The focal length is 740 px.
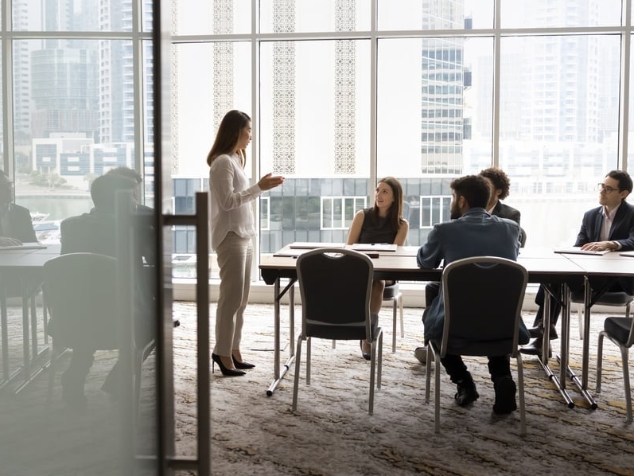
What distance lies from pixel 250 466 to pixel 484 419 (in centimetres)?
137

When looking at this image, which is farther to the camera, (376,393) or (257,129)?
(257,129)

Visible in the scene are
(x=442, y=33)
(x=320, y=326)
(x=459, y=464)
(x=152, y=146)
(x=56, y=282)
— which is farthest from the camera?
(x=442, y=33)

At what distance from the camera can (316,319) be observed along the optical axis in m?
4.07

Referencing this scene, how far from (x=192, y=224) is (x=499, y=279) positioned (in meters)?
2.45

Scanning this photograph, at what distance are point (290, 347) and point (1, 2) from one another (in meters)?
4.34

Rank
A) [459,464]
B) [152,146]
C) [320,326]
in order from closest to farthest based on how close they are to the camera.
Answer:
[152,146] → [459,464] → [320,326]

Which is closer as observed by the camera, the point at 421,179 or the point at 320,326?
the point at 320,326

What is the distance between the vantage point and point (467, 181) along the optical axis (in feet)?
13.6

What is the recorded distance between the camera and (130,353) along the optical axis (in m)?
1.51

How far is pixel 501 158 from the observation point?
7306mm

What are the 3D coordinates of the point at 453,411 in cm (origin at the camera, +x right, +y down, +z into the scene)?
(75, 96, 414)

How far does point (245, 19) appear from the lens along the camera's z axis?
7.40 meters

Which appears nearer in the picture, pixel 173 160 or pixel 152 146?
pixel 152 146

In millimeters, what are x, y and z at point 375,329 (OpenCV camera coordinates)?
(327, 519, 4195)

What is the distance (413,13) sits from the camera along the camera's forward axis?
7.23 m

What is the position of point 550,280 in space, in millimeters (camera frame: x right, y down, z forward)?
(1320, 239, 4208)

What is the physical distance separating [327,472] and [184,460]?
73.0 inches

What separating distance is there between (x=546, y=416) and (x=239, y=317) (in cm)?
198

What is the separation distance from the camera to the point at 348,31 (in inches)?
287

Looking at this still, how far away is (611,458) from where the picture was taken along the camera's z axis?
3.50 metres

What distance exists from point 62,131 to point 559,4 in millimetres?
6794

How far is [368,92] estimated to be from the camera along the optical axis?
7383 millimetres
